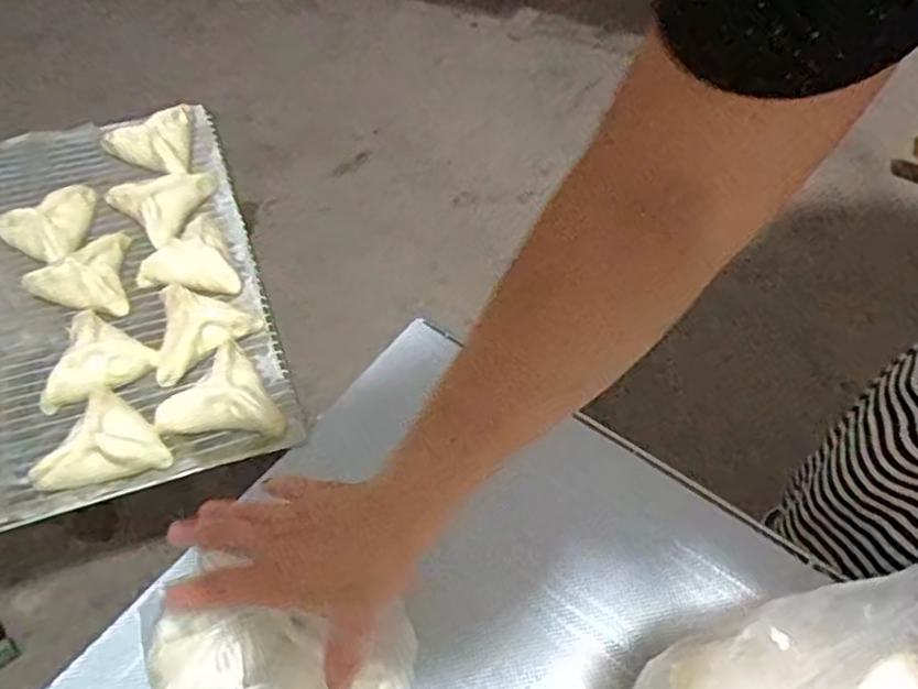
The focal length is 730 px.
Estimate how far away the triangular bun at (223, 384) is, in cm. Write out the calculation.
Opposite edges: (153, 422), (286, 422)
Actual size: about 11.8 cm
Size in the image = 286 - 153 = 133 px
Distance = focal length * actual size / size in the image = 730 * 11.8 / 133 = 64.8 cm
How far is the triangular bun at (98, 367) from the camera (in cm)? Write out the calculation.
Opposite edges: (106, 321), (47, 415)
Actual size: about 10.2 cm
Size in the image = sqrt((106 - 47)^2 + (415 - 321)^2) = 111 px
Distance = focal length * actual size / size in the image = 730 * 10.2 / 111 = 67.1 cm
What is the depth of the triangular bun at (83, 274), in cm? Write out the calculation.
Opposite edges: (21, 281), (121, 281)
Actual size: about 10.2 cm
Size in the image = 121 - 21 = 100 px
Distance = focal length * actual size / size in the image = 730 * 10.2 / 100 = 74.5 cm
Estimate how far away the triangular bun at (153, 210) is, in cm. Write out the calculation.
Opposite edges: (213, 177), (151, 244)
Actual size: about 10.3 cm
Size in the image = sqrt((213 - 151)^2 + (244 - 177)^2) = 91 px
Distance = focal length * actual size / size in the image = 730 * 10.3 / 91 = 82.6 cm
